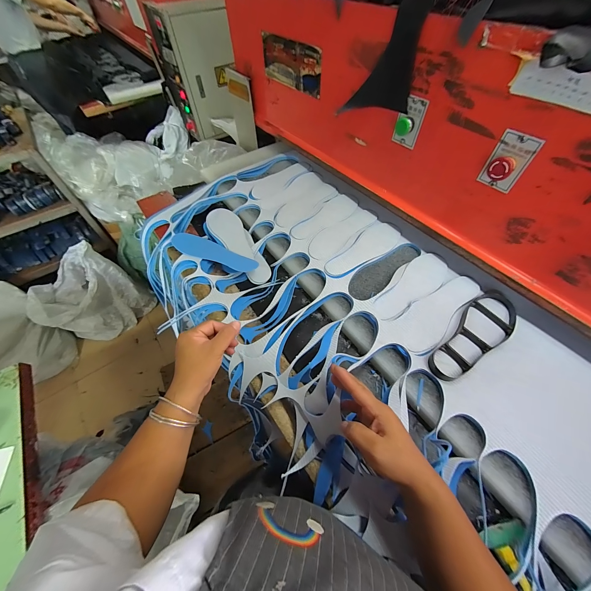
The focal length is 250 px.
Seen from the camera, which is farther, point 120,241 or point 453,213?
point 120,241

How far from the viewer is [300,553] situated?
0.201 meters

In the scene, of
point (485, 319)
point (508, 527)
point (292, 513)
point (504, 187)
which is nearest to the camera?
point (292, 513)

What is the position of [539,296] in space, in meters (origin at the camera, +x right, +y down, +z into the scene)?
(0.469, 0.001, 0.479)

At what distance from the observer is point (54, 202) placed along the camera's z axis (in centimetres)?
133.2

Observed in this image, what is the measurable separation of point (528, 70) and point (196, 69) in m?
1.313

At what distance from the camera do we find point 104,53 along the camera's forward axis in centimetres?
169.9

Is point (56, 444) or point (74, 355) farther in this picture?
point (74, 355)

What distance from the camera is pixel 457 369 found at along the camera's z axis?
46.8 centimetres

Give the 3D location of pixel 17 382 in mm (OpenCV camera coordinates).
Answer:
(-865, 272, 774)

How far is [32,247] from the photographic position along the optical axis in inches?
55.23

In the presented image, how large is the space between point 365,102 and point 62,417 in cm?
194.1

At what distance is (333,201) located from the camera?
0.763m

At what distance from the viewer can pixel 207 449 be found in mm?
1181

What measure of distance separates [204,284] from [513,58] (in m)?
0.666

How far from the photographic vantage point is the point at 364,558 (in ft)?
0.722

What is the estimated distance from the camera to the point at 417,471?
282 mm

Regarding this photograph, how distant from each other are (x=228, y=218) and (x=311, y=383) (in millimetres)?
531

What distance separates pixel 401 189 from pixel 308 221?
0.252 metres

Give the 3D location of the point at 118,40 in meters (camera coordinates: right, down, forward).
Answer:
(-1.277, -1.835, 1.793)

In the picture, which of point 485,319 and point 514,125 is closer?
point 514,125

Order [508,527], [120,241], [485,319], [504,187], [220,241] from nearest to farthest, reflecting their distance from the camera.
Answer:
[508,527] < [504,187] < [485,319] < [220,241] < [120,241]

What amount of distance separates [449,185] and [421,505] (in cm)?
56.7
